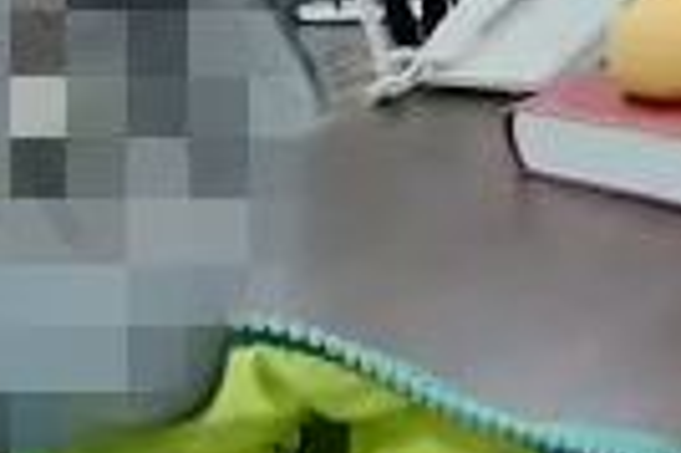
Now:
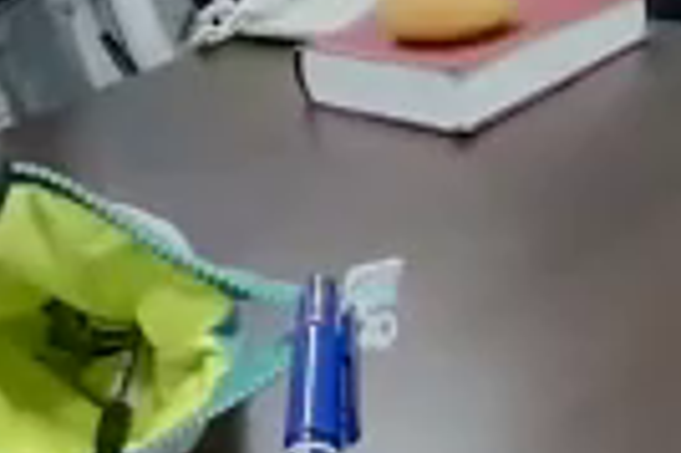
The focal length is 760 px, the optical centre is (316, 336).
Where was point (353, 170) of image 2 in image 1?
[581, 256]
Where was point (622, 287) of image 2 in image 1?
out of view
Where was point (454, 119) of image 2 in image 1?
out of view
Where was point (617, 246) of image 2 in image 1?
out of view
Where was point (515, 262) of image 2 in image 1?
out of view
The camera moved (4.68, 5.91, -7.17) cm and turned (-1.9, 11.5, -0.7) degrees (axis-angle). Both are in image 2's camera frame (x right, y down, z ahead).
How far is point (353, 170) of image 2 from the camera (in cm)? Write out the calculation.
Match in image 1: (581, 256)
Lens distortion: too large to triangulate
Estimated depth ≈ 49.5 cm
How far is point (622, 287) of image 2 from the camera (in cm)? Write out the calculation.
Match in image 1: out of view, so can't triangulate
Estimated depth ≈ 34.2 cm
